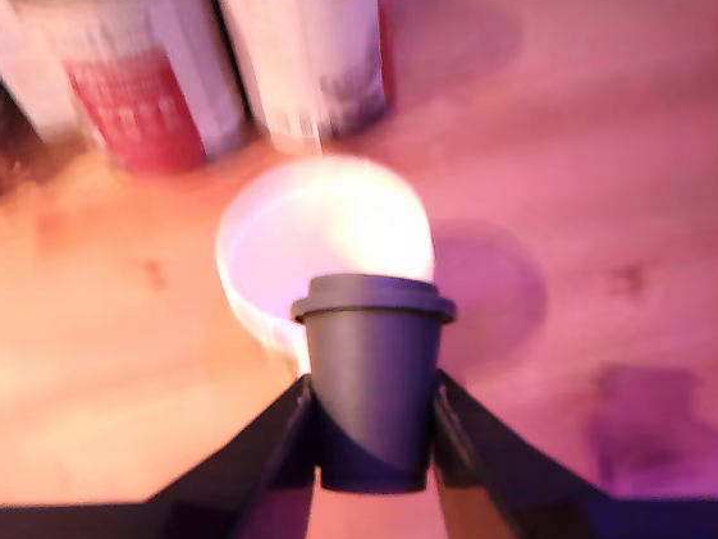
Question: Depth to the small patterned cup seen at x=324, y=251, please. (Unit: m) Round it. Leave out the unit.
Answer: 0.27

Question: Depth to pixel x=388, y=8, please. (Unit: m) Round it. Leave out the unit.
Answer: 0.45

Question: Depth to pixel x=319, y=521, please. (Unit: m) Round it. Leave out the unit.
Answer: 0.24

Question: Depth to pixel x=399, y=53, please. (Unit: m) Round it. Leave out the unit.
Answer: 0.42

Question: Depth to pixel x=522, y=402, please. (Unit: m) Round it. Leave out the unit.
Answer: 0.26

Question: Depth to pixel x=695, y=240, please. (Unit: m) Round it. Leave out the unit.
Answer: 0.31

